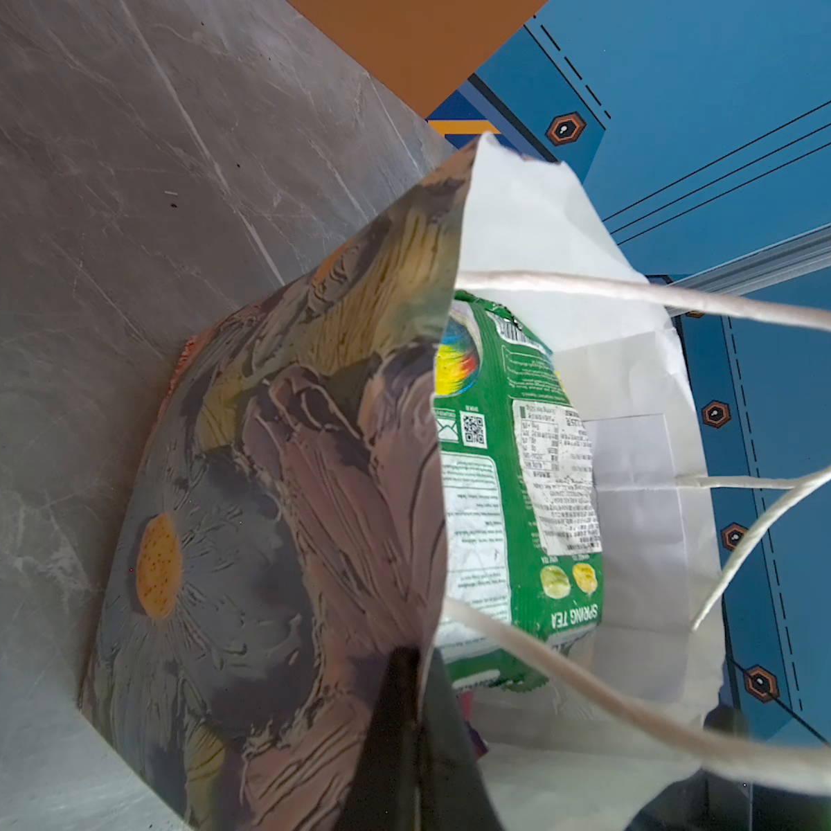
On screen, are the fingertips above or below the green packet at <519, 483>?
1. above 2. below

2

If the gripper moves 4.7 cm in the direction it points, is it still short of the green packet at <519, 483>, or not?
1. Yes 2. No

1

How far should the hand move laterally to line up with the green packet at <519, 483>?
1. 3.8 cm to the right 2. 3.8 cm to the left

1

